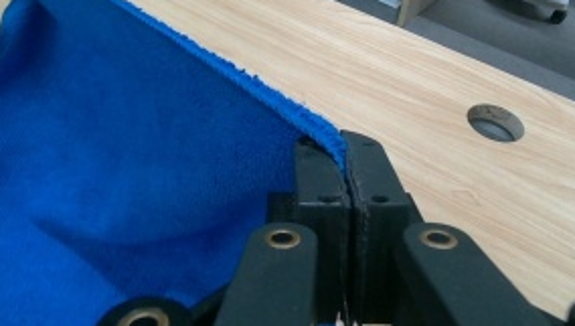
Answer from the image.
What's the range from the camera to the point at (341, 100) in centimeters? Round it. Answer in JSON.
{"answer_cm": 39}
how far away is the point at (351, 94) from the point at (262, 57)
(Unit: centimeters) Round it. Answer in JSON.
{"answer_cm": 10}
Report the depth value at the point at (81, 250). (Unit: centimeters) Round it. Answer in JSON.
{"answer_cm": 26}
